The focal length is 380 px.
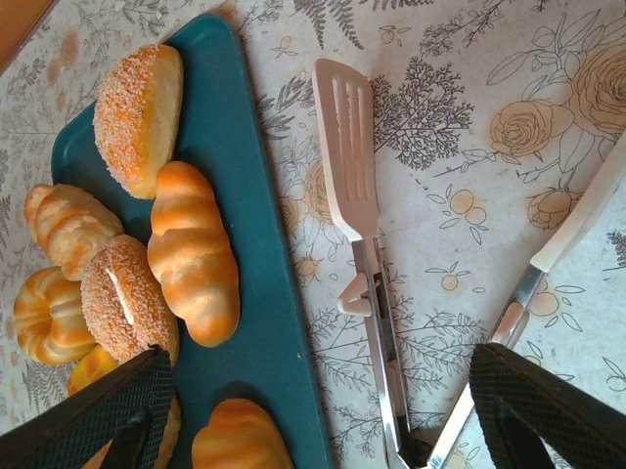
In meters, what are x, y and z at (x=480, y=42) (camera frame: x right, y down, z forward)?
(0.082, -0.097, 0.186)

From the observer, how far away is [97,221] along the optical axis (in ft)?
1.024

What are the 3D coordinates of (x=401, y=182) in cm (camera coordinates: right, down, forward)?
(4.8, -3.1, 20.9)

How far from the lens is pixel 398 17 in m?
0.208

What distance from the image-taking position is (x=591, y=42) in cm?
16.2

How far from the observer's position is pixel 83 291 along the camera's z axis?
0.911ft

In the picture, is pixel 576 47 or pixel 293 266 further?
pixel 293 266

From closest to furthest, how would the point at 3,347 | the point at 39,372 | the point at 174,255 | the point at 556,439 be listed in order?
the point at 556,439 → the point at 174,255 → the point at 39,372 → the point at 3,347

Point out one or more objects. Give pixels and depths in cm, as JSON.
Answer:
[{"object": "tray", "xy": [264, 332], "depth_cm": 25.5}, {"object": "long twisted roll", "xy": [193, 252], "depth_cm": 24.6}]

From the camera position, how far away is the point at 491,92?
0.602 ft

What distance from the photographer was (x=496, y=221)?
0.602 feet

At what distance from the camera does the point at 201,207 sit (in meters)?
0.256

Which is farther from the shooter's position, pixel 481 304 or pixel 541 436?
pixel 481 304

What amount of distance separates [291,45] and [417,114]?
10.1cm

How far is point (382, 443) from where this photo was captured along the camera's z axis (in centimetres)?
21.7

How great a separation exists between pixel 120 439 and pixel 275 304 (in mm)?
170

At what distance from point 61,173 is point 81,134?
5.0 centimetres

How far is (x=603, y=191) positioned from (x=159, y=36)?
33.4 cm
